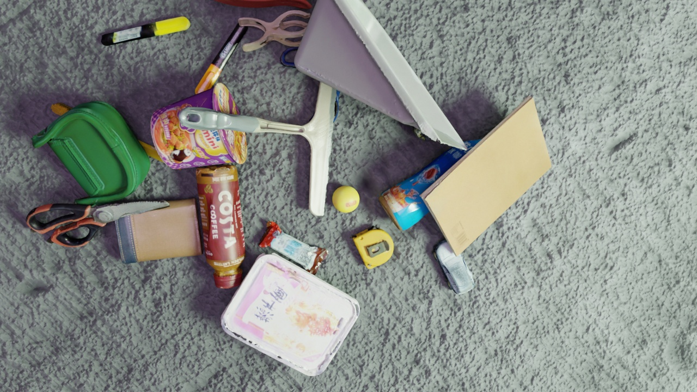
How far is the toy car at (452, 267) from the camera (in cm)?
78.0
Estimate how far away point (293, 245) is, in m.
0.738
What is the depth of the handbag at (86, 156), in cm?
67.2
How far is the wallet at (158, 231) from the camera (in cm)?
72.4
